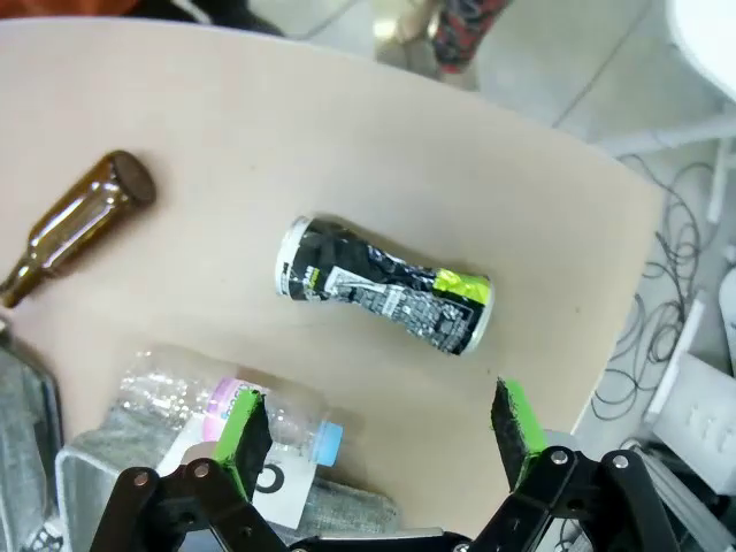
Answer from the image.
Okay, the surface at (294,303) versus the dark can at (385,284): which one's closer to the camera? dark can at (385,284)
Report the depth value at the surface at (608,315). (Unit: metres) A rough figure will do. 0.29
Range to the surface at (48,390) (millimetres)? 316
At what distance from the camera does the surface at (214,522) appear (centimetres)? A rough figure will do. 8
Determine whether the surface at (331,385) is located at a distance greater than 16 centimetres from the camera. Yes.
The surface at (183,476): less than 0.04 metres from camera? No.
